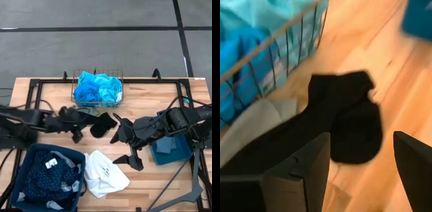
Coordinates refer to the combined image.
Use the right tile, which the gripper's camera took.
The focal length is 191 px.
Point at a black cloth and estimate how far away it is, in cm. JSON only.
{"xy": [348, 115], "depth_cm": 29.4}
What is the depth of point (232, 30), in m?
0.223
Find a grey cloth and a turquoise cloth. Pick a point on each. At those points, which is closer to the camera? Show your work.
Grey cloth: at (254, 124), depth ≈ 25.1 cm
Turquoise cloth: at (254, 12), depth ≈ 21.2 cm
Compare the depths: 21.2 < 25.1
Closer to the camera: turquoise cloth
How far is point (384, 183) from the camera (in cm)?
26.0
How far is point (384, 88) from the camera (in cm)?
33.3
